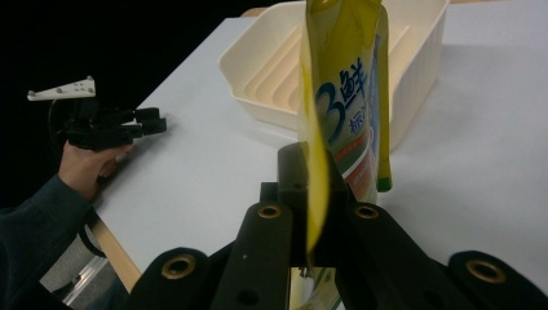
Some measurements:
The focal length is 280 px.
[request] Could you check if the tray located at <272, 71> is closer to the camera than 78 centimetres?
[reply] Yes
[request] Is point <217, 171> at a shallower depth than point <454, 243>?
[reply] No
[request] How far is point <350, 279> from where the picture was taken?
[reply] I'd say 7.1 centimetres.
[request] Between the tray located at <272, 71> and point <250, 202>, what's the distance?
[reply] That's roughly 17.4 centimetres.
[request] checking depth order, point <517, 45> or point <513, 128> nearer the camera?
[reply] Point <513, 128> is nearer.
